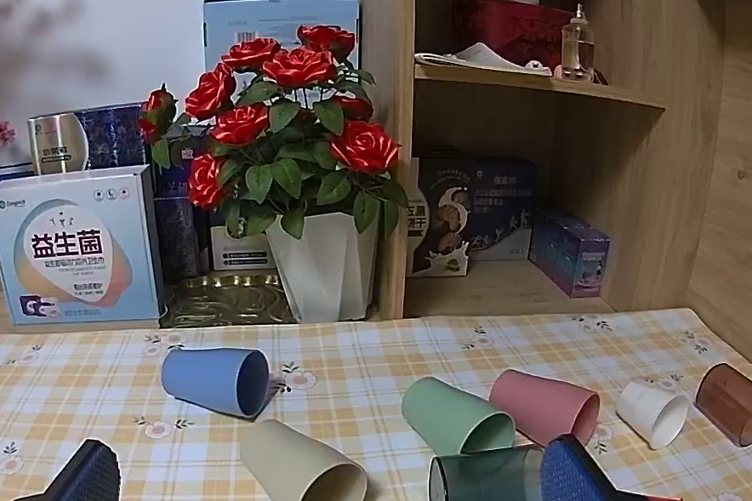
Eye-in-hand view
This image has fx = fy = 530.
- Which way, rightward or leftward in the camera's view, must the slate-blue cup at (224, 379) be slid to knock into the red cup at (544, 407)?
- Rightward
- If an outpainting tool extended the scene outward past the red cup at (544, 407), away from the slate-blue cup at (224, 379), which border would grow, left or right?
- Right
